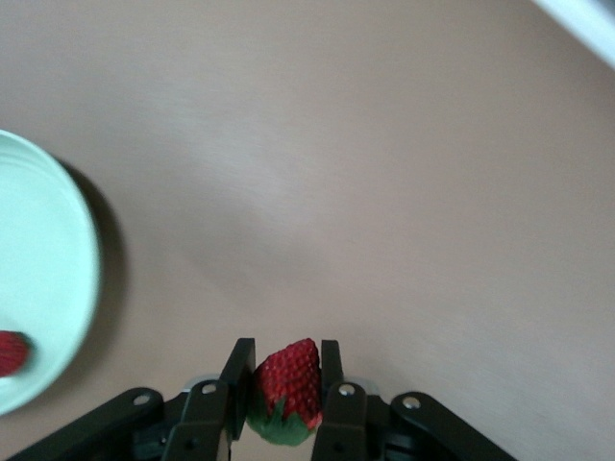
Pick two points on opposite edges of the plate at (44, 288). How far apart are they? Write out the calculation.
Actual size ≈ 15.1 cm
Edges: (50, 156), (50, 384)
Apparent size = 384 - 156 = 228 px
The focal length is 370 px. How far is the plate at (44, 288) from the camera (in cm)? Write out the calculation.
Distance = focal length · actual size / apparent size = 370 · 15.1 / 228 = 24.5 cm
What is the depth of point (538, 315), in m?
0.239
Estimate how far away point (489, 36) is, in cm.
25.1
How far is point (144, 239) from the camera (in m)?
0.263
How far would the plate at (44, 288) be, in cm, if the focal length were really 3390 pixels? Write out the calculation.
Distance = focal length · actual size / apparent size = 3390 · 15.1 / 228 = 224.5 cm
